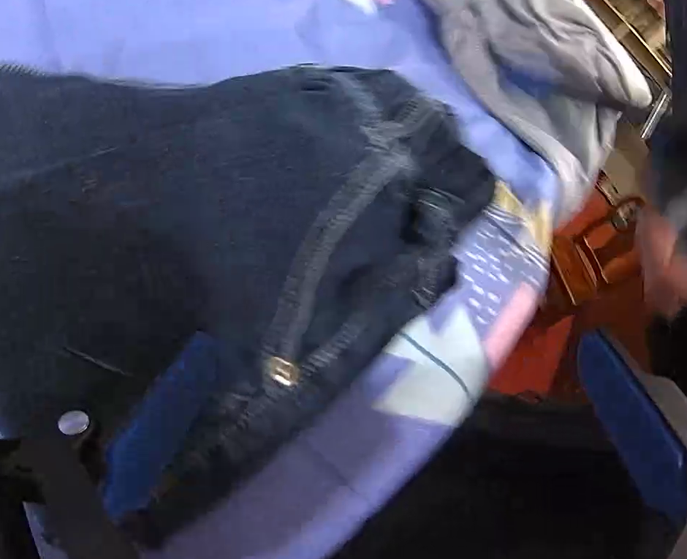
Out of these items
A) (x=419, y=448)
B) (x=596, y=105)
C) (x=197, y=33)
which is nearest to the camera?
(x=419, y=448)

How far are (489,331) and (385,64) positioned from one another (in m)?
0.321

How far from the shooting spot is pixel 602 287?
174.0 centimetres

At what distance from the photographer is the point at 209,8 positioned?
12.65 inches

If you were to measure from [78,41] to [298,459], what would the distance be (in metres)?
0.279

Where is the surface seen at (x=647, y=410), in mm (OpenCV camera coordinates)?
(64, 32, 80)

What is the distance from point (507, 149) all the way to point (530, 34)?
19.6cm

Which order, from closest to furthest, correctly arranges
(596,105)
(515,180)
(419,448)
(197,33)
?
(419,448) → (197,33) → (515,180) → (596,105)

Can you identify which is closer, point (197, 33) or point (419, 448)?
point (419, 448)

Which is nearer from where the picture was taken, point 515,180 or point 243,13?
point 243,13

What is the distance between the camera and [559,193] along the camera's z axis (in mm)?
485

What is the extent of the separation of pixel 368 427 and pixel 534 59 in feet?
1.800

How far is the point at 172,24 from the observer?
287mm

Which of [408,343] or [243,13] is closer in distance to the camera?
[408,343]

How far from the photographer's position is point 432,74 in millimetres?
512

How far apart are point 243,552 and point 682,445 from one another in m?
0.157

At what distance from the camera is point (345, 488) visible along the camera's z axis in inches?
7.45

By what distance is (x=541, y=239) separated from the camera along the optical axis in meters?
0.390

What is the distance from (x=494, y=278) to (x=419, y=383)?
11.6 centimetres

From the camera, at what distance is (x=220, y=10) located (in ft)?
1.074

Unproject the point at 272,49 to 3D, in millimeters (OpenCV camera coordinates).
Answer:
(-65, -193, 348)

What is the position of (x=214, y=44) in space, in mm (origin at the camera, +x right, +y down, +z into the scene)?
(-106, -177, 307)

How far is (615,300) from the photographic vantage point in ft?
5.382
